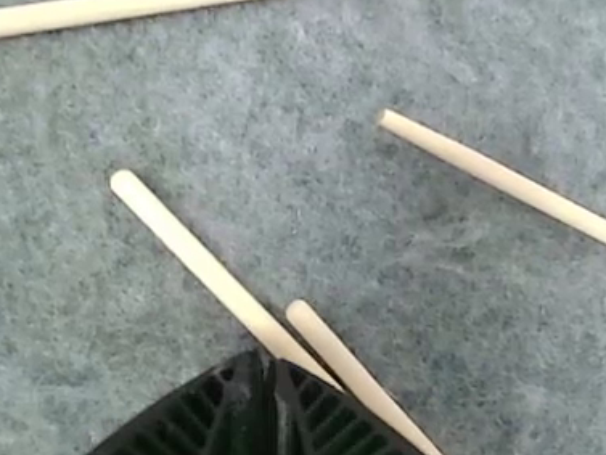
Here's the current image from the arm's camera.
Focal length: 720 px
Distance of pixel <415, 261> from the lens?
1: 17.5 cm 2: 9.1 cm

1

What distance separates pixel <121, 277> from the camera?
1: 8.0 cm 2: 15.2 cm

2

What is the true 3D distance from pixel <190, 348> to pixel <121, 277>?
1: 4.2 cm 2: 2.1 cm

2

